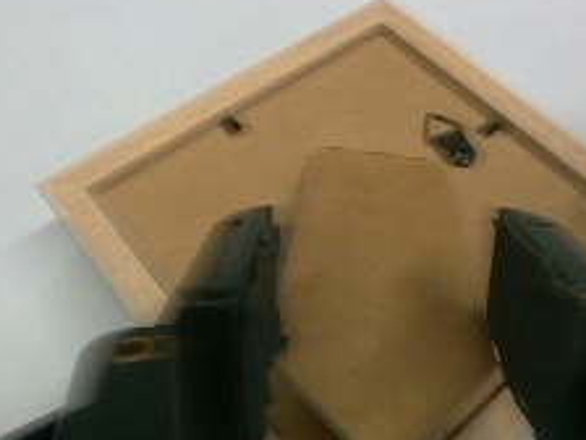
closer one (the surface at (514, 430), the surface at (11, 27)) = surface at (514, 430)
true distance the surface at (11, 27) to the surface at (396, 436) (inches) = 8.3
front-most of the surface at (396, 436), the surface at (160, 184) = surface at (396, 436)
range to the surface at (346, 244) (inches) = 4.9
